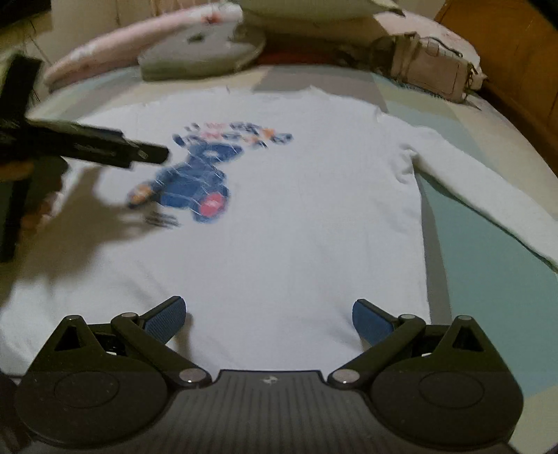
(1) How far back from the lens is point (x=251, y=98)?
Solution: About 37.7 cm.
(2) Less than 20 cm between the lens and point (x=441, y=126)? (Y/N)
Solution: N.
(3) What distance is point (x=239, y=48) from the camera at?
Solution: About 48.6 cm.
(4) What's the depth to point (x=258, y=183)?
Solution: About 23.0 cm.
